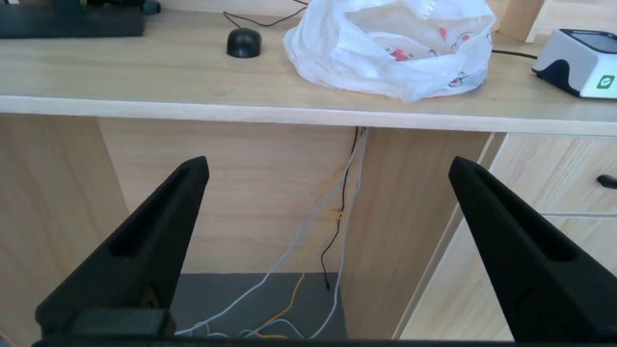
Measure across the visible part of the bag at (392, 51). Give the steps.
True size ≈ 29.7 cm
Edges: (285, 51), (491, 51)
Apparent size = 491 − 285 = 206 px
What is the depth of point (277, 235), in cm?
117.8
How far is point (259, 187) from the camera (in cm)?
103.5
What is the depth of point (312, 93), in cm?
39.0
